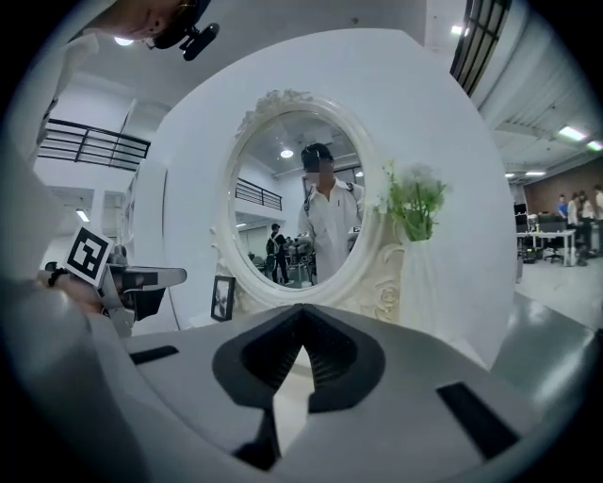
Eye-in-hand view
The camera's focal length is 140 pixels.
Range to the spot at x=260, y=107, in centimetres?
38.6
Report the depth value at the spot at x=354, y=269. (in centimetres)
29.7
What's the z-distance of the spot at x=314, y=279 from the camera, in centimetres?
38.9
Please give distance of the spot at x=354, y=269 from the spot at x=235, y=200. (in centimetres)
48.1
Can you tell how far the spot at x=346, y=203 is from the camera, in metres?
0.356
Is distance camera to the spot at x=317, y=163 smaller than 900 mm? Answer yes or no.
yes
